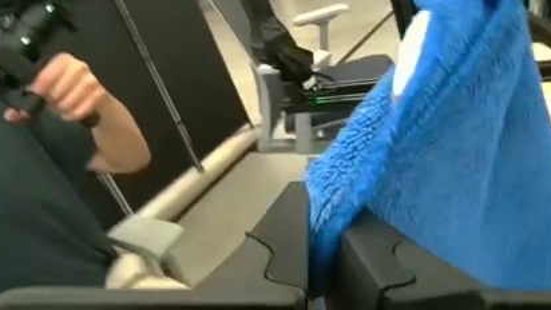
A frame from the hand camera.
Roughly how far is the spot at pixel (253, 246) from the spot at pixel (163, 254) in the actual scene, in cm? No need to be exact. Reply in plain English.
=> The actual distance between the spot at pixel (253, 246) and the spot at pixel (163, 254) is close to 91 cm.
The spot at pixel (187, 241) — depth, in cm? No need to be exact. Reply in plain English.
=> Relative to the camera, the spot at pixel (187, 241) sits at a depth of 208 cm.
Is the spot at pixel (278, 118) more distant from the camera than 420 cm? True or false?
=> false
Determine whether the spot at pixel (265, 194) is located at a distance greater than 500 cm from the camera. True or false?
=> false
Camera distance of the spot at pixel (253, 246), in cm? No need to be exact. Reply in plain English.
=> From the lens, the spot at pixel (253, 246) is about 7 cm away.
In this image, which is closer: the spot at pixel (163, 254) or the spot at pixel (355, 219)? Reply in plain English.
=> In this photo, of the spot at pixel (163, 254) and the spot at pixel (355, 219), the one closer to the camera is the spot at pixel (355, 219).
